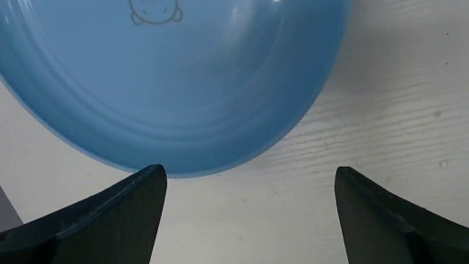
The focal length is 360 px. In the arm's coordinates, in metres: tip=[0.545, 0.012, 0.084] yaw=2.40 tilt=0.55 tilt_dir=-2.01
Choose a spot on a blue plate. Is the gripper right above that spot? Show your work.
Blue plate: pixel (158, 35)
Spot straight below the gripper: (265, 141)
Offset right in the image ≈ -0.064 m
Offset up in the image ≈ 0.050 m
Image right, in the arm's axes = (cos(yaw), sin(yaw)) = (cos(2.40), sin(2.40)) = (-0.737, 0.675)
Image up, in the arm's axes = (-sin(yaw), cos(yaw)) = (-0.675, -0.737)
Move = offset right × image right + offset up × image up = -0.064 × (-0.737, 0.675) + 0.050 × (-0.675, -0.737) = (0.013, -0.080) m
Goal = tip + move = (0.545, 0.012) + (0.013, -0.080) = (0.558, -0.068) m
Length of the move = √(0.013² + (-0.080)²) = 0.081 m
Lined up (within 0.02 m)? 0.081 ≥ 0.02, so no
